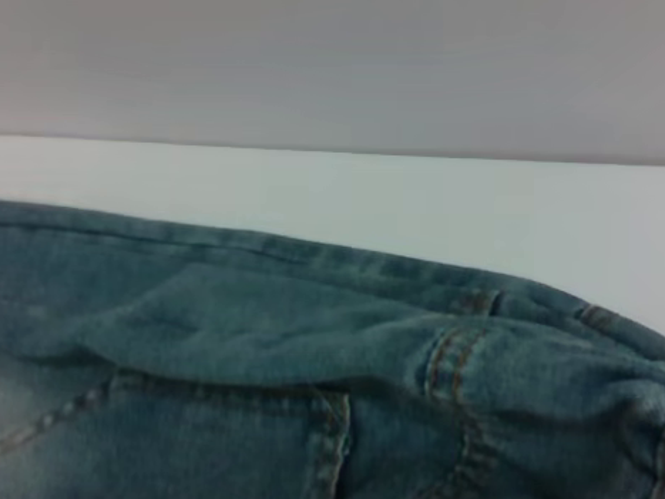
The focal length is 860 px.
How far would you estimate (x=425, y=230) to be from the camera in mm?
332

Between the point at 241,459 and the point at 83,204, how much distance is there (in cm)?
16.9

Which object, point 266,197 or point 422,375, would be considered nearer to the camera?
point 422,375

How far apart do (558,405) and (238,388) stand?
0.377 ft

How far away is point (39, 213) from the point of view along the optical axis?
38.8 centimetres

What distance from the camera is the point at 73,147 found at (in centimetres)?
43.2

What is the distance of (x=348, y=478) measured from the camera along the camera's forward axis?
26.7 centimetres

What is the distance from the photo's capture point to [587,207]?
0.32 meters

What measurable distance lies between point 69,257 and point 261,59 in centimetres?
11.5

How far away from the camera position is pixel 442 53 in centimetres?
32.5

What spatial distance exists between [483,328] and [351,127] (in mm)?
141

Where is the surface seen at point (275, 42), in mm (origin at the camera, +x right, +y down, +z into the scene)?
(-22, -82, 347)

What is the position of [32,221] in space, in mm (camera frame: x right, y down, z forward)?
(-131, -12, 385)

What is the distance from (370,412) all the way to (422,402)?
2.0 centimetres

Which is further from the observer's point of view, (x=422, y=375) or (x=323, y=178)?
(x=323, y=178)

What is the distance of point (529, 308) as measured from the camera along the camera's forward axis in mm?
286

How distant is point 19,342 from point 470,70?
203 mm

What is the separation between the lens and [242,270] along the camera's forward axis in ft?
1.10

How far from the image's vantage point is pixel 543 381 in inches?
9.35

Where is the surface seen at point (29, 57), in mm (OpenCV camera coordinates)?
(-137, -86, 403)
